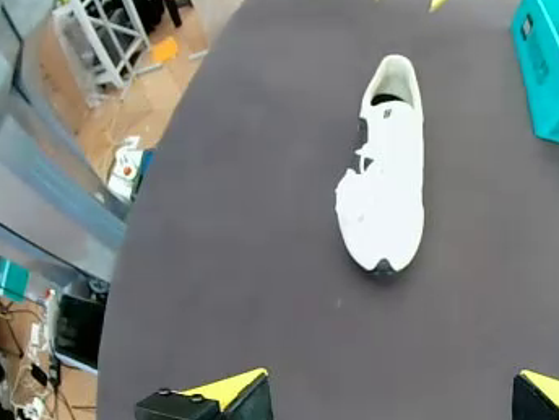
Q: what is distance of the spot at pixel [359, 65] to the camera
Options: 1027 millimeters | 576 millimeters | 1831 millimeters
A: 576 millimeters
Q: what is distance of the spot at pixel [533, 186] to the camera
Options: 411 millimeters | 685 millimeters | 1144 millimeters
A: 411 millimeters
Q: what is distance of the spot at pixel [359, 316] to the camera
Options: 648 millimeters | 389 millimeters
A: 389 millimeters
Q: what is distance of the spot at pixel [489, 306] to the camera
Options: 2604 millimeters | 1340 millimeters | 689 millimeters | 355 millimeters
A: 355 millimeters
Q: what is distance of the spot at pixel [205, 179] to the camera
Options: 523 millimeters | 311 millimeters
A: 523 millimeters
